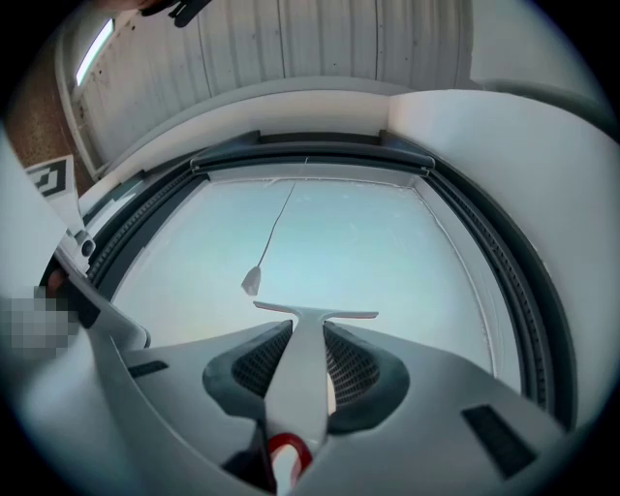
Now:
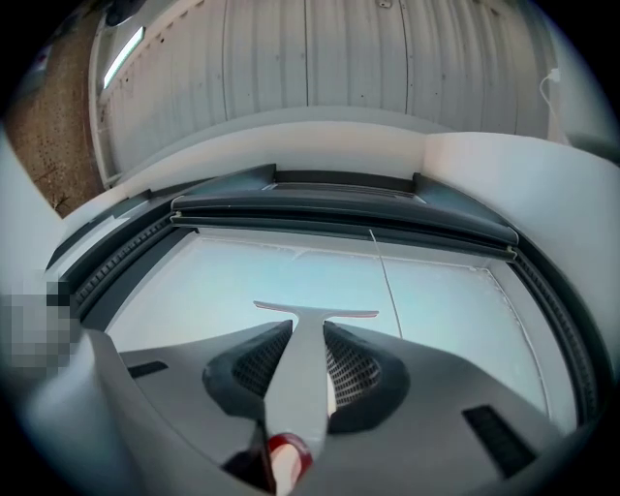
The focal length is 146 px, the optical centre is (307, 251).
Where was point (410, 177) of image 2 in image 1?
[377, 134]
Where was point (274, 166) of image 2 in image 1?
[258, 132]
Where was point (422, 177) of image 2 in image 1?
[387, 133]
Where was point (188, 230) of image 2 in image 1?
[202, 178]
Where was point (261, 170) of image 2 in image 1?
[247, 137]
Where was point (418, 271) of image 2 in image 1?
[347, 184]
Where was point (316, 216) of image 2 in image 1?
[281, 155]
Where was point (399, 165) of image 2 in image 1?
[367, 124]
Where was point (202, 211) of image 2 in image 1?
[214, 163]
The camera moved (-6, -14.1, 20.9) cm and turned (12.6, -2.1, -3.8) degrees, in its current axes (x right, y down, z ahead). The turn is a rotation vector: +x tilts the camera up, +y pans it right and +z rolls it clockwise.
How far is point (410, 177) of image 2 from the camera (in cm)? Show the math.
In image 1: (377, 134)
Lens distortion: too large to triangulate
Depth ≈ 72.0 cm
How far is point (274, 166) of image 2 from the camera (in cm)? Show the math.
In image 1: (258, 132)
Lens distortion: too large to triangulate
Depth ≈ 84.8 cm
